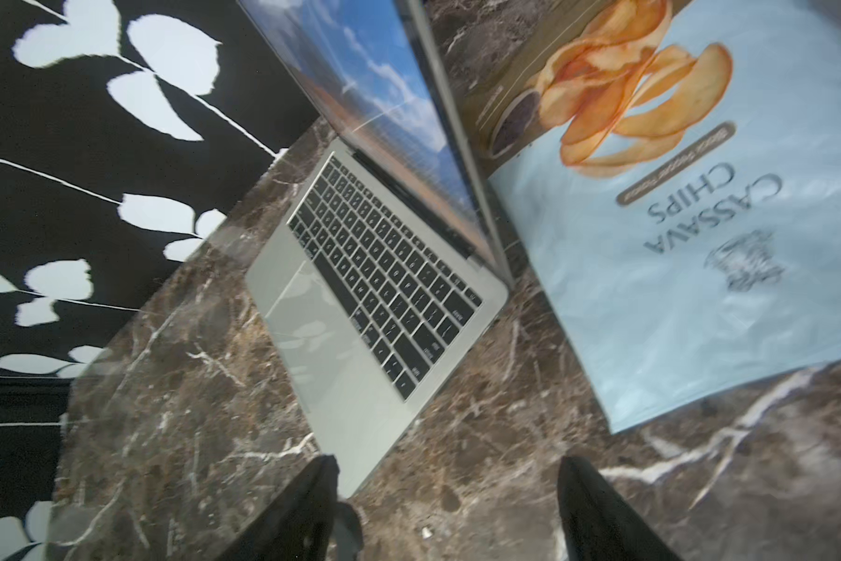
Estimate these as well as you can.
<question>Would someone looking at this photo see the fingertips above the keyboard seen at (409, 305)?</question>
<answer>no</answer>
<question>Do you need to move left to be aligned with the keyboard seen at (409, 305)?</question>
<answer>yes</answer>
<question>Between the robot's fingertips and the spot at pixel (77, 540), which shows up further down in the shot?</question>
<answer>the spot at pixel (77, 540)</answer>
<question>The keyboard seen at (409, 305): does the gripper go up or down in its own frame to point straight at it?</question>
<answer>down</answer>
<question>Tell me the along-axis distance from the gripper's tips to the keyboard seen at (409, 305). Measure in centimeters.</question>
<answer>18.1 centimeters</answer>
